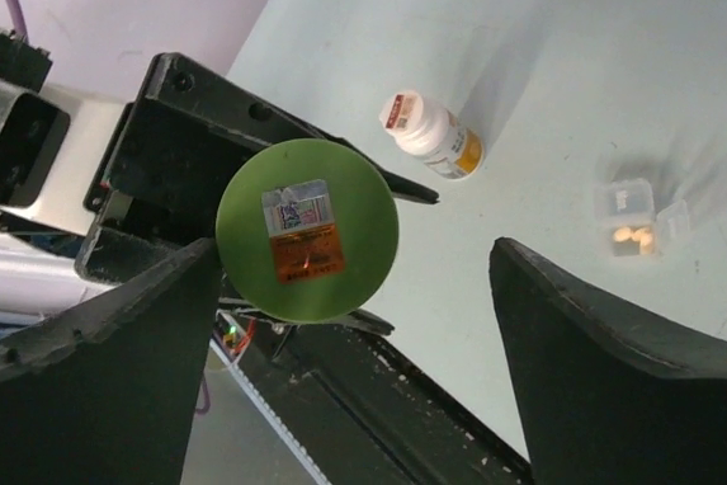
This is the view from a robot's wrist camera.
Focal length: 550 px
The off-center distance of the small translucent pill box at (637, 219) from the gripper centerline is 208 millimeters to the right.
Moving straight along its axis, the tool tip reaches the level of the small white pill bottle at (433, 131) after 230 millimeters.
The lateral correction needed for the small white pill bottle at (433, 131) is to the right.
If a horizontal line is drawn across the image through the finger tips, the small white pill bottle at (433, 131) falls above it.
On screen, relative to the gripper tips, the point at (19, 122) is higher.
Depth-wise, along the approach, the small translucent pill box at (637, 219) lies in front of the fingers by 154 millimeters.
